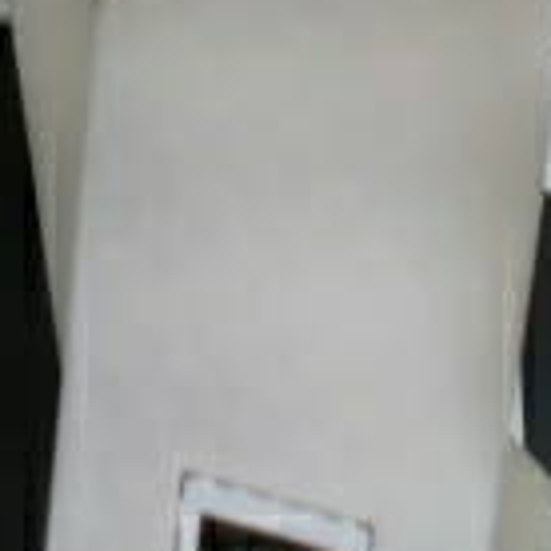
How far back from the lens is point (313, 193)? 7.9 cm
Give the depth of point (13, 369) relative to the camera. 24.2 cm
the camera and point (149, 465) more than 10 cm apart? nope
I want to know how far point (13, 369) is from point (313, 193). 19.6 cm
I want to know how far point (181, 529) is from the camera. 8.2 cm
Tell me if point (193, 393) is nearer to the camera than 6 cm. nope
